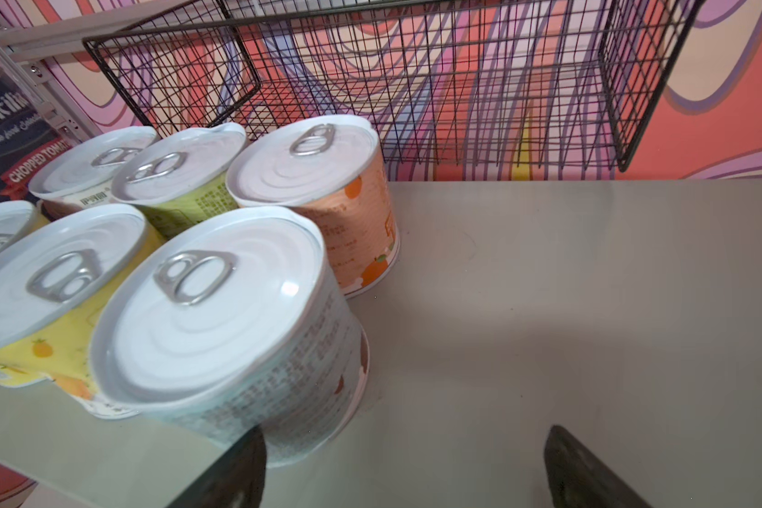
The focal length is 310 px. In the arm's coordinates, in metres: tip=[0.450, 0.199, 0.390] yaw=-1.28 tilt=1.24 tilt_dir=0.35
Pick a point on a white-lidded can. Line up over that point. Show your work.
White-lidded can: pixel (227, 344)
Spot straight below the gripper: (408, 467)
Gap right in the image ~ -0.042 m
Gap up in the image ~ 0.017 m
Image right, in the arm's axes = (cos(yaw), sin(yaw)) = (cos(-1.28), sin(-1.28)) = (0.287, -0.958)
Image up, in the arm's axes = (-sin(yaw), cos(yaw)) = (0.958, 0.287)
Move = gap right * image right + gap up * image up = -0.042 * (0.287, -0.958) + 0.017 * (0.958, 0.287) = (0.004, 0.045) m
Goal = tip + move = (0.450, 0.199) + (0.004, 0.045) = (0.454, 0.244) m
Distance to move = sqrt(0.004**2 + 0.045**2) = 0.045 m
Lined up to begin with (within 0.02 m)? 0.045 >= 0.02, so no
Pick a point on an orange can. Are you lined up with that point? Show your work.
Orange can: pixel (313, 168)
Spot straight below the gripper: (408, 467)
Gap right in the image ~ -0.033 m
Gap up in the image ~ 0.101 m
Image right, in the arm's axes = (cos(yaw), sin(yaw)) = (cos(-1.28), sin(-1.28)) = (0.287, -0.958)
Image up, in the arm's axes = (-sin(yaw), cos(yaw)) = (0.958, 0.287)
Move = gap right * image right + gap up * image up = -0.033 * (0.287, -0.958) + 0.101 * (0.958, 0.287) = (0.087, 0.061) m
Goal = tip + move = (0.450, 0.199) + (0.087, 0.061) = (0.537, 0.260) m
Distance to move = sqrt(0.087**2 + 0.061**2) = 0.106 m
Lined up (within 0.02 m)? 0.106 >= 0.02, so no
